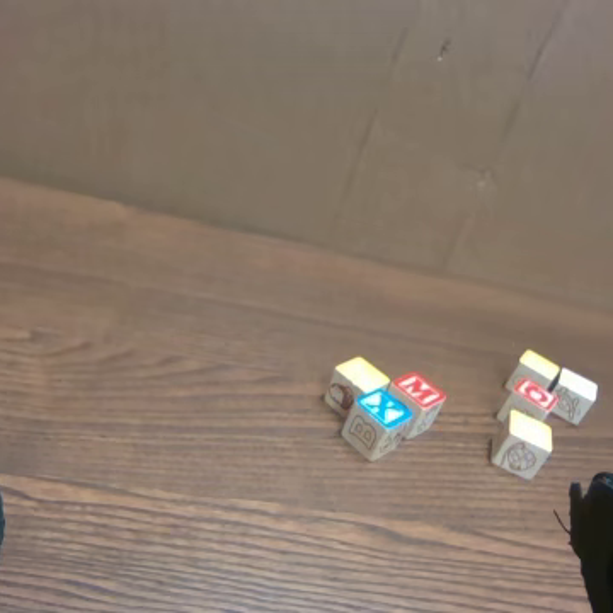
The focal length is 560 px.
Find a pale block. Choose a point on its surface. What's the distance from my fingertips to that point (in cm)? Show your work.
Where the fingertips would meet: at (277, 503), depth ≈ 9.5 cm
Pale block: at (523, 440), depth ≈ 37.4 cm
Forward = object depth - fingertip depth = 37.4 - 9.5 = 27.9 cm
Right of the fingertips ≈ 16.4 cm
Down from the fingertips ≈ 5.6 cm
Straight-line distance = √(forward² + right² + down²) = √(27.9² + 16.4² + 5.6²) = 32.8 cm
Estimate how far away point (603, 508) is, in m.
0.082
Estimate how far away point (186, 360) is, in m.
0.394
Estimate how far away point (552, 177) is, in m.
0.624
